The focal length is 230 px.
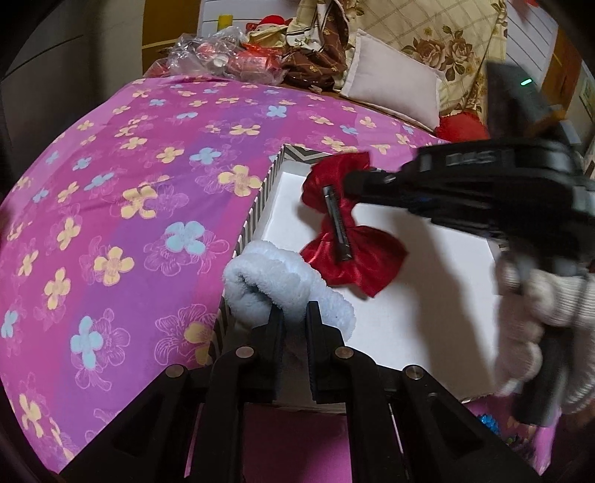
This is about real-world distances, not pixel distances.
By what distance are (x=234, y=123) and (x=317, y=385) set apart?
0.366 meters

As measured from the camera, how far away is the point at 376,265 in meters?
0.160

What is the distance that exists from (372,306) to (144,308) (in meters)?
0.175

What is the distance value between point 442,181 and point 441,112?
1001mm

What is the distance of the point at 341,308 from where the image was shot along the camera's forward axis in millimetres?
124

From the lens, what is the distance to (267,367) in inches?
2.89

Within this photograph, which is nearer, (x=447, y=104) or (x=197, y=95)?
(x=197, y=95)

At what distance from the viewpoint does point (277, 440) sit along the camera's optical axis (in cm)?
10.4

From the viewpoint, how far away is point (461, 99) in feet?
2.120

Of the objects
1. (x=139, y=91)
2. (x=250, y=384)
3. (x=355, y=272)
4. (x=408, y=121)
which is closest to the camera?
(x=250, y=384)

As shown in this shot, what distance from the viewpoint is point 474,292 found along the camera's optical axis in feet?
0.663

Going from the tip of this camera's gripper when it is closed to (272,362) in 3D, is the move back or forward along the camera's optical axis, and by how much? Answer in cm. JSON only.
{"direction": "back", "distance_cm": 5.5}

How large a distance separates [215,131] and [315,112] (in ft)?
0.719

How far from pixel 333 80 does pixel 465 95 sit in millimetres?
618

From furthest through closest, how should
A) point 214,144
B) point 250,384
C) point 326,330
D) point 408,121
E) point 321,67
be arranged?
point 408,121 > point 321,67 > point 214,144 > point 326,330 > point 250,384

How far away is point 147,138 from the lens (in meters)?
0.262

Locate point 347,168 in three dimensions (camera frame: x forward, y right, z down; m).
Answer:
(0.156, 0.036, -0.059)

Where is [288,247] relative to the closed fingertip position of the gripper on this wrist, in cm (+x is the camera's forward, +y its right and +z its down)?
(5.8, -0.7, -3.6)

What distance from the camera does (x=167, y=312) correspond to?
0.139 metres

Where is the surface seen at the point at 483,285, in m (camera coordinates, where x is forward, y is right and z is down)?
(0.211, 0.228, 0.044)

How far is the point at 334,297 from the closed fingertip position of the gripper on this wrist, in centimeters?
2.3

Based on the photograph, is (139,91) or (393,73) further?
(393,73)

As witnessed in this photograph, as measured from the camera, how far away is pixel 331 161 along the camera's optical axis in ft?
0.513

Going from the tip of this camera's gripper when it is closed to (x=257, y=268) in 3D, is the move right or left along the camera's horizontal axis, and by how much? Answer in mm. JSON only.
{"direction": "left", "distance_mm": 19}

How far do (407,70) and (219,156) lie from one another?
0.862m

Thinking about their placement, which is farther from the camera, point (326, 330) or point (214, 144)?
point (214, 144)

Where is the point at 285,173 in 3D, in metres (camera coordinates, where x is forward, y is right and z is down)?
(0.243, -0.013, -0.084)
